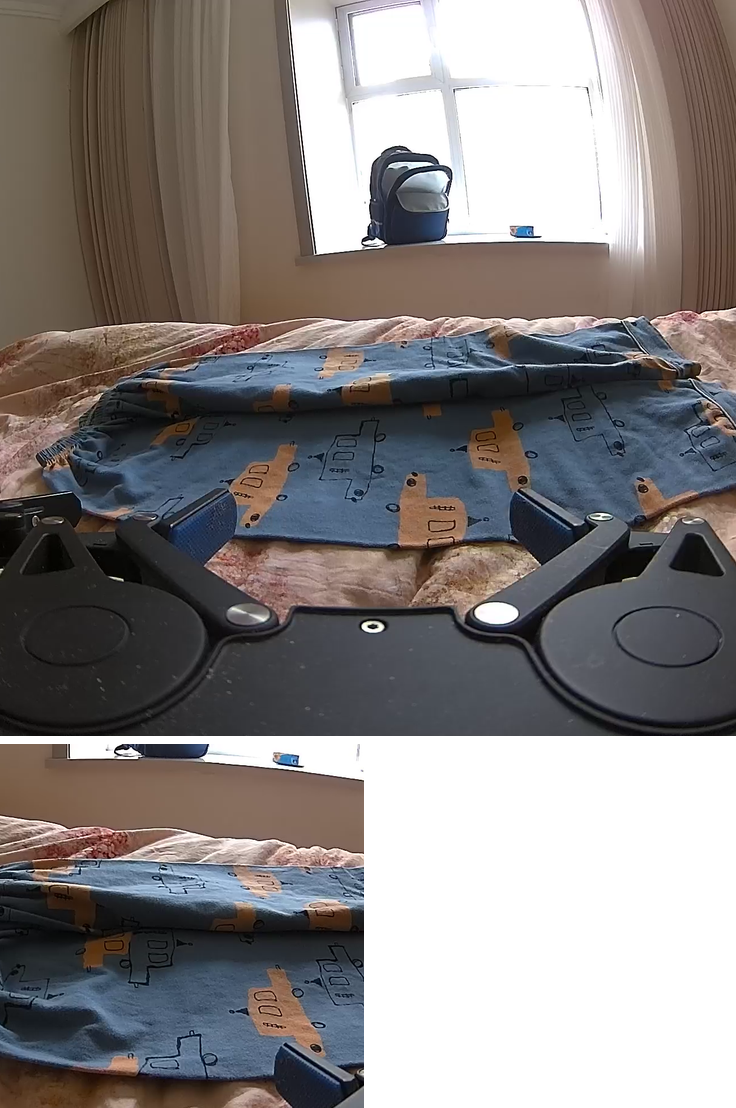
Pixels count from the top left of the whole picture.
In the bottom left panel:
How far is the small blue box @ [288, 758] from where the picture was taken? Around 1838 mm.
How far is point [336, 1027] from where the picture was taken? Around 324 mm.
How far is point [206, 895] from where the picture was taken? Around 458 mm.
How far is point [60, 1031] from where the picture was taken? Around 300 mm.
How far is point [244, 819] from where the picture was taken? Around 1725 mm.
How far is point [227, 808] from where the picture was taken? Around 1717 mm.
